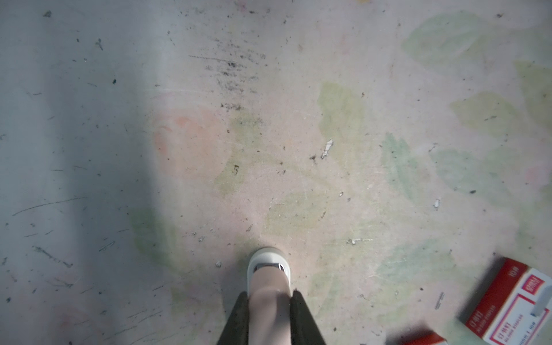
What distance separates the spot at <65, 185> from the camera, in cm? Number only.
12.3
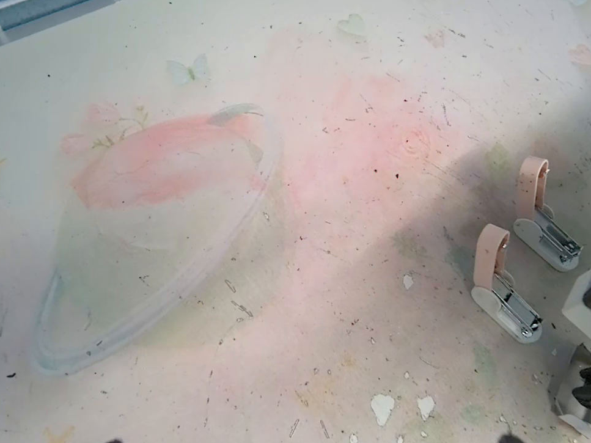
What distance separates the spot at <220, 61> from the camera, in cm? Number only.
42.7
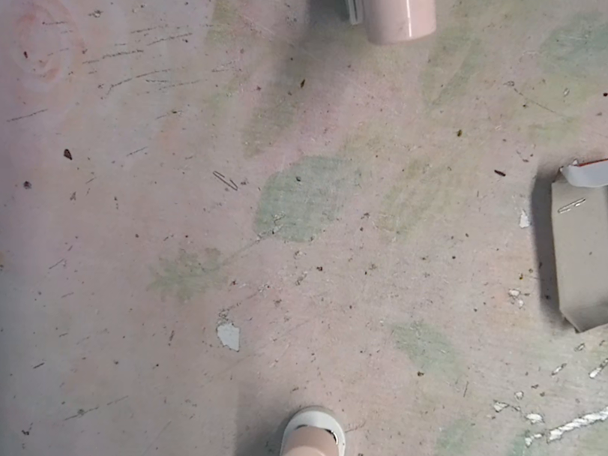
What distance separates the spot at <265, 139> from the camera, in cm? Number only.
23.0
